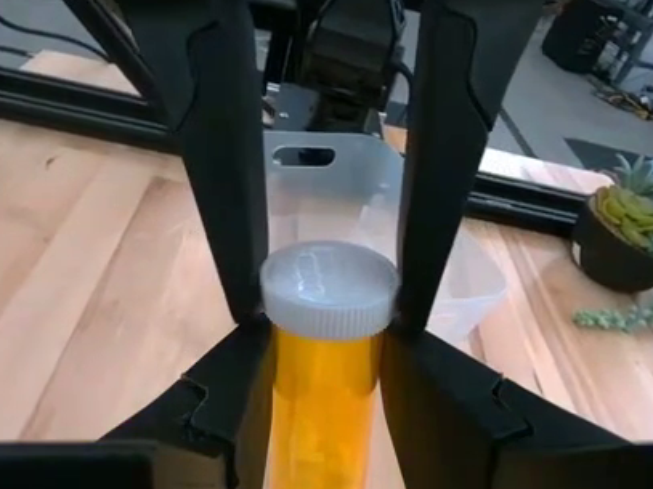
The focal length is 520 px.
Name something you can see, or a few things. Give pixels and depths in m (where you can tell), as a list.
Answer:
- clear bin (326, 170)
- white cap (329, 286): 0.095 m

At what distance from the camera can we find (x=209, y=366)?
7.7cm

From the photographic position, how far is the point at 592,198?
0.51 metres

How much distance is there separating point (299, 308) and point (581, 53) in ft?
16.48

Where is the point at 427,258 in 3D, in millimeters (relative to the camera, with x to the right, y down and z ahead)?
(18, 3, 93)

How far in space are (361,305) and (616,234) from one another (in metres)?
0.46

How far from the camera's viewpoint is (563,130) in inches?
131.30

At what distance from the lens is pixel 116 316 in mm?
331

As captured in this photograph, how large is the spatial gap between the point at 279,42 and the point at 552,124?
2.99 meters

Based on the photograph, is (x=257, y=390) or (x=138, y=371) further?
(x=138, y=371)

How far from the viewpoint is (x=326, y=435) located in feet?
0.33

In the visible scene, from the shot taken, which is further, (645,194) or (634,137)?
(634,137)

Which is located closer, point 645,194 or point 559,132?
point 645,194

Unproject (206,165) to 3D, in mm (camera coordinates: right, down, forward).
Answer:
(-21, -14, 90)

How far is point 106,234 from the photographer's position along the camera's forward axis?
1.272 feet

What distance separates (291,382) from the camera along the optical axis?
9.8cm

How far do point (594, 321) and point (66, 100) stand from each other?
0.53 meters

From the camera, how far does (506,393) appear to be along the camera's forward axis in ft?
0.24
